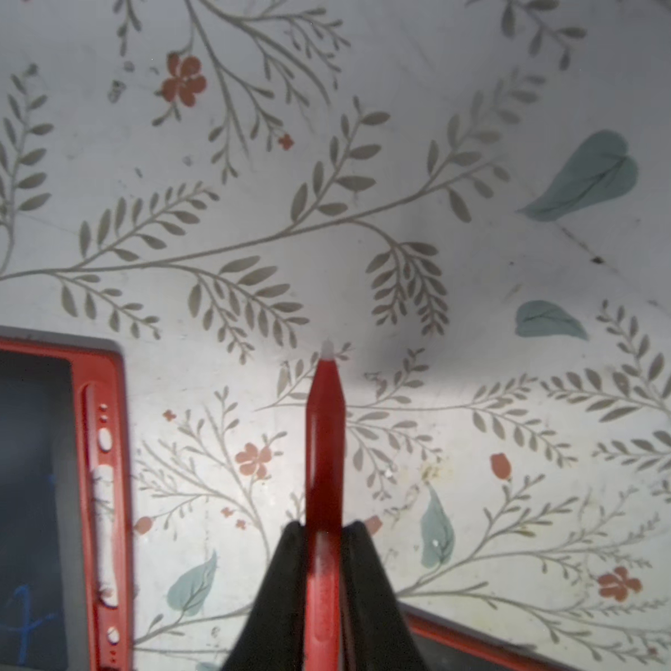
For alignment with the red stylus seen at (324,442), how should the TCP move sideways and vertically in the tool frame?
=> Translate 2mm to the left and 27mm up.
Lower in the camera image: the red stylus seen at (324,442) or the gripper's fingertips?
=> In the camera image, the gripper's fingertips appear lower than the red stylus seen at (324,442).
